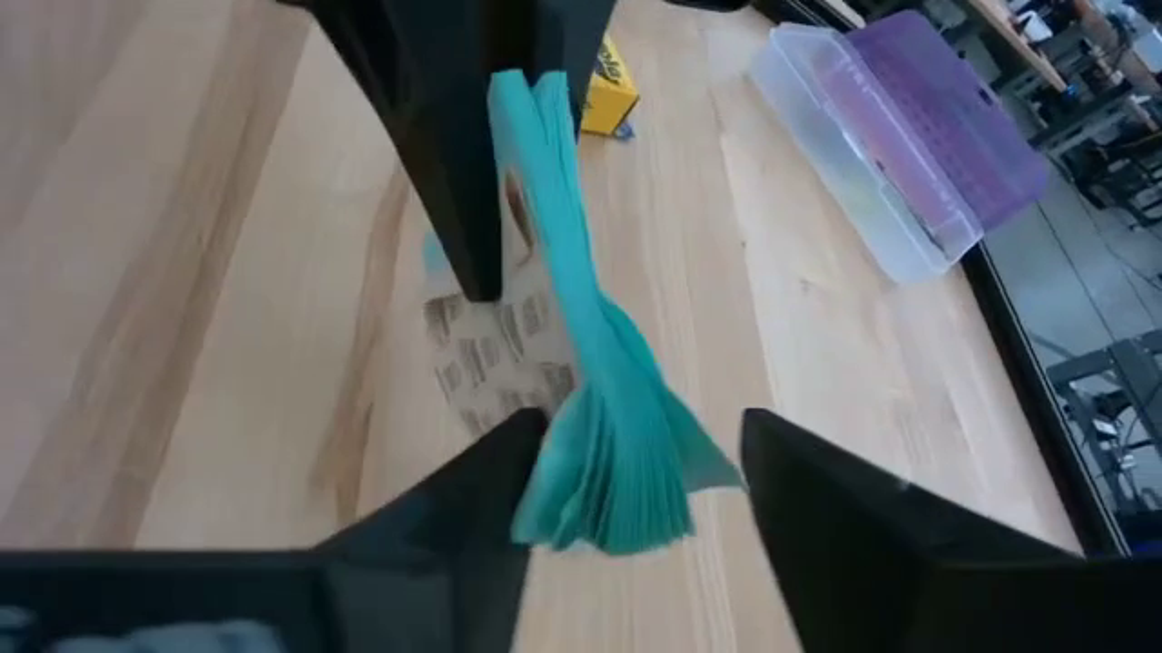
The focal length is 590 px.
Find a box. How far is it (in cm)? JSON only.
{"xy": [610, 98], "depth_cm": 28.4}
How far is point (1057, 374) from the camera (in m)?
2.27
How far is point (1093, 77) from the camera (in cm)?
305.6
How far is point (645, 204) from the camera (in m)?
0.30
